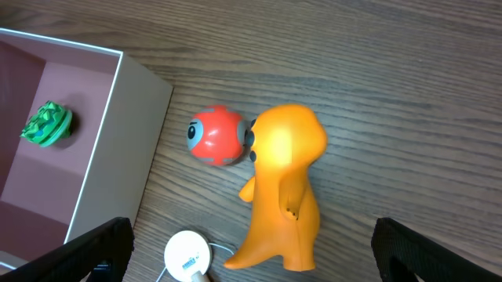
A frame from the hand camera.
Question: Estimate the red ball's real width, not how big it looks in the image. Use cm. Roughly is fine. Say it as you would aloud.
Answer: Five centimetres

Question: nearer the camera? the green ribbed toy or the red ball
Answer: The red ball

